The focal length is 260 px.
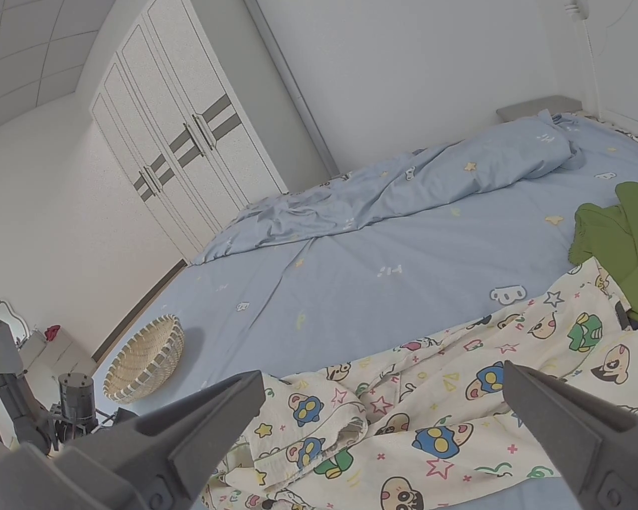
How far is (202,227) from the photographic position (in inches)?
78.80

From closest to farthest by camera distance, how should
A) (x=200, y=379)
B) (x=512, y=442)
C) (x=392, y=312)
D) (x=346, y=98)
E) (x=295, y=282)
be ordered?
1. (x=512, y=442)
2. (x=392, y=312)
3. (x=200, y=379)
4. (x=295, y=282)
5. (x=346, y=98)

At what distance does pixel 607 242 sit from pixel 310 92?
175.4cm

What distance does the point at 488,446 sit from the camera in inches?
6.09

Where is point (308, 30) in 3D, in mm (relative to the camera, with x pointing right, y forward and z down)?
(-131, 1288, -1366)

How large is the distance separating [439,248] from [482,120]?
1.273 meters

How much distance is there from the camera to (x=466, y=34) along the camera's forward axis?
0.960m

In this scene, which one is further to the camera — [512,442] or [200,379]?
[200,379]

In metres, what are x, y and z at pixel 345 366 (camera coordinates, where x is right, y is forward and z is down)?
(0.033, 0.351, 0.158)

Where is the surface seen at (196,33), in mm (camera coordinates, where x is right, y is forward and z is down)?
(-714, 1071, -1136)

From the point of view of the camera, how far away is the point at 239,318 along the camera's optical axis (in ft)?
2.109

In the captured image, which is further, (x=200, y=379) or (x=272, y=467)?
(x=200, y=379)

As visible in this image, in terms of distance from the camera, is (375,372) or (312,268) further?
(312,268)

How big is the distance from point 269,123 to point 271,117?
0.057 meters

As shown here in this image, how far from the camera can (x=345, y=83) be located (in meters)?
1.419

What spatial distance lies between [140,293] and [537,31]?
3.898m

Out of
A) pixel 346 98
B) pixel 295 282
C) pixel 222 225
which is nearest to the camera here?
pixel 295 282

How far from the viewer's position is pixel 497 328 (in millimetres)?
264

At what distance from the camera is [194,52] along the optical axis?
1.141 metres

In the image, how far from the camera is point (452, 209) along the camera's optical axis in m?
0.547

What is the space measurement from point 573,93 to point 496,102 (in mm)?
440

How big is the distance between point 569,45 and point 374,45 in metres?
1.046

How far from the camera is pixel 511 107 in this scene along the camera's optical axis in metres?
1.036
